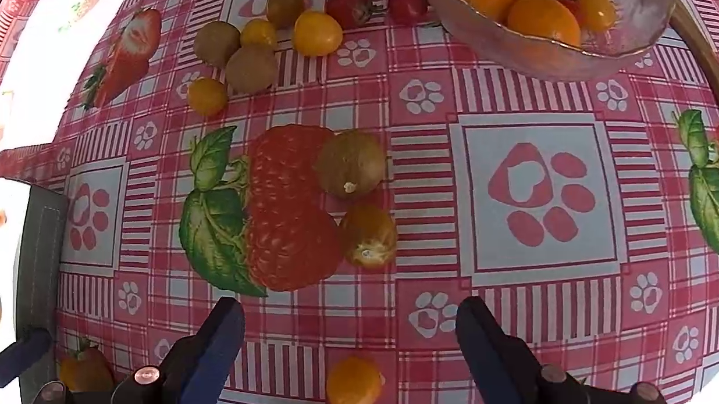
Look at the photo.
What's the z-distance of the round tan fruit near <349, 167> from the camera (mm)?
The round tan fruit near <349, 167> lies at roughly 129 mm from the camera.
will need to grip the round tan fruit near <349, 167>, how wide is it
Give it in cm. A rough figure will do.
The width of the round tan fruit near <349, 167> is 3 cm.
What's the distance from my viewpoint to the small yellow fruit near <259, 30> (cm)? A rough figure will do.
The depth of the small yellow fruit near <259, 30> is 16 cm.
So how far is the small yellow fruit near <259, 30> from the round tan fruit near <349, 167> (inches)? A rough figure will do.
The distance separating the small yellow fruit near <259, 30> and the round tan fruit near <349, 167> is roughly 4 in.
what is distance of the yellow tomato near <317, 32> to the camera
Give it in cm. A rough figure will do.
In camera coordinates, the yellow tomato near <317, 32> has a depth of 15 cm.
